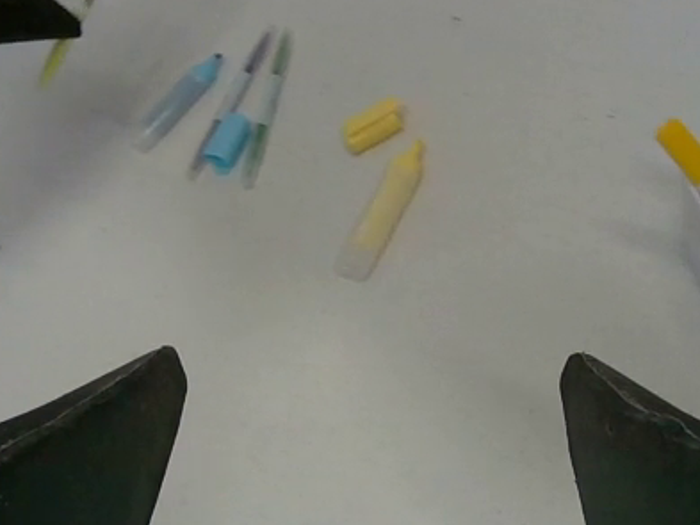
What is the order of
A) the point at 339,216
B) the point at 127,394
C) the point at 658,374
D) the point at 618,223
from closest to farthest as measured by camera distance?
the point at 127,394 < the point at 658,374 < the point at 618,223 < the point at 339,216

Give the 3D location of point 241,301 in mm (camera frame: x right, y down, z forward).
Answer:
(-70, 26, 463)

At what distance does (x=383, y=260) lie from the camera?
0.43 m

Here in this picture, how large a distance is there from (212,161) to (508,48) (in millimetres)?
228

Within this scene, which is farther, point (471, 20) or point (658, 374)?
point (471, 20)

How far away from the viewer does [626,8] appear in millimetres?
458

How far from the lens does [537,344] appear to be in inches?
14.50

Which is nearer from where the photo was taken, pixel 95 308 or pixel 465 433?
pixel 465 433

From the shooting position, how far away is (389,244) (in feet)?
1.44

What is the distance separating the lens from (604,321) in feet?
1.18

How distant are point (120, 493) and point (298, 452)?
0.28 m

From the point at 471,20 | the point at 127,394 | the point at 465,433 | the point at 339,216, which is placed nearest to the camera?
the point at 127,394

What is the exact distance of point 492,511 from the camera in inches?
13.17

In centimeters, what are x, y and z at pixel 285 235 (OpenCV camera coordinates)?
(-4.2, -1.8, 47.7)

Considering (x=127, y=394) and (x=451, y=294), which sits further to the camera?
(x=451, y=294)

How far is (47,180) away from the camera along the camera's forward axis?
612 mm

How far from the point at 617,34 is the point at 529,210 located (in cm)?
14.3

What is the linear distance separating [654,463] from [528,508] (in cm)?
25.6

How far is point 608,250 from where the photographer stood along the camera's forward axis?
379 millimetres

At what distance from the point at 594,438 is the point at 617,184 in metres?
0.30

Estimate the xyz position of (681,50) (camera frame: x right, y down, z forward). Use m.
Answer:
(0.207, -0.132, 0.424)

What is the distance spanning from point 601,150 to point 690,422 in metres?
0.34

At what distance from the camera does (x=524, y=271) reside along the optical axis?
392 millimetres
